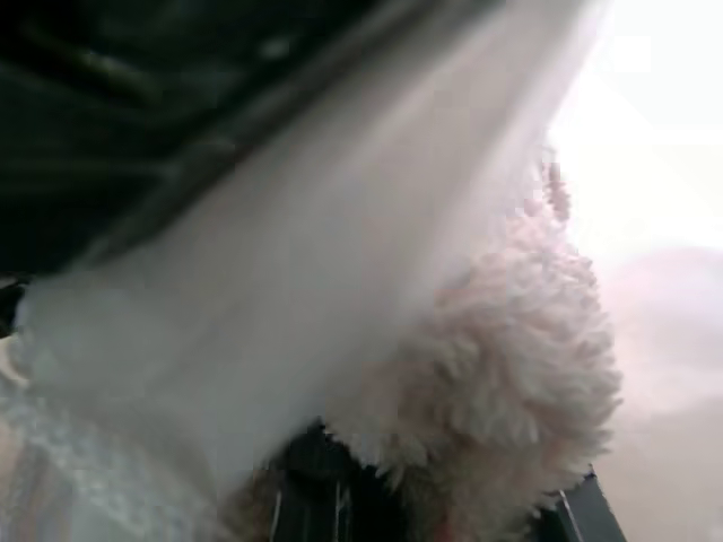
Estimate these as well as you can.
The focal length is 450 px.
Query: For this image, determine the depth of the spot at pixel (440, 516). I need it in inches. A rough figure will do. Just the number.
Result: 2
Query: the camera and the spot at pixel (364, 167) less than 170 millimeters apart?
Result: Yes.
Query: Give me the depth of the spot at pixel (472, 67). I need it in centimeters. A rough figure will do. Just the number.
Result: 9
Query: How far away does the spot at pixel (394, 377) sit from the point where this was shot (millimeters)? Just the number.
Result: 60
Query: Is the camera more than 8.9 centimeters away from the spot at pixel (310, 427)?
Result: No.
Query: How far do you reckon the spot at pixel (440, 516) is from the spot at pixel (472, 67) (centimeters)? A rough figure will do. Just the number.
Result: 8
